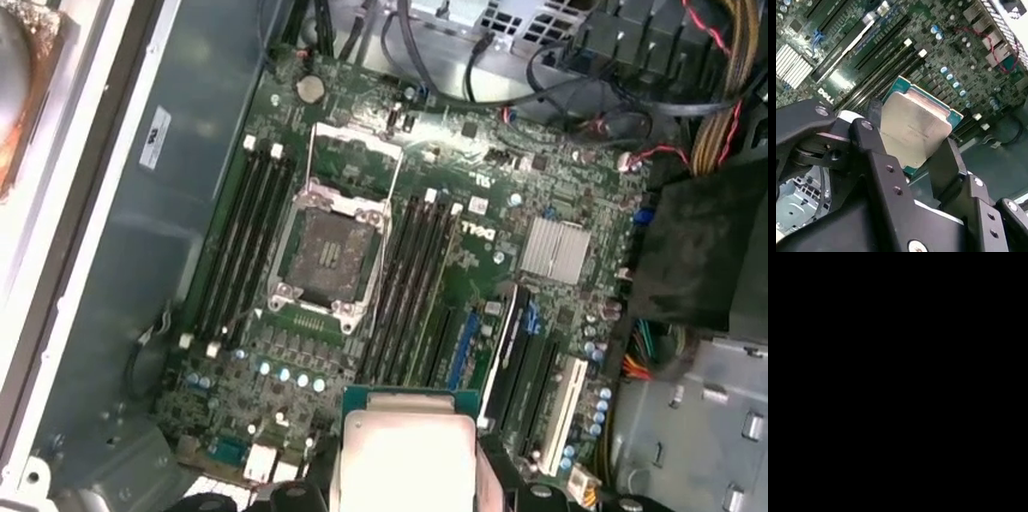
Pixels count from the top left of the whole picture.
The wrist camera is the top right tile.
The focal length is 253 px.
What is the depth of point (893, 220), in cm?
6.6
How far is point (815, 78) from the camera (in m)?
0.268
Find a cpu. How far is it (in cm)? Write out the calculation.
Position in the image: (918, 130)
Edge pixels: (881, 109), (938, 145)
Size in pixels = √((938 − 881)² + (145 − 109)²) = 67 px
Physical size ≈ 4.1 cm
Distance = focal length × physical size / size in pixels = 253 × 4.1 / 67 = 15.5 cm
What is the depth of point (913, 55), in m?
0.312
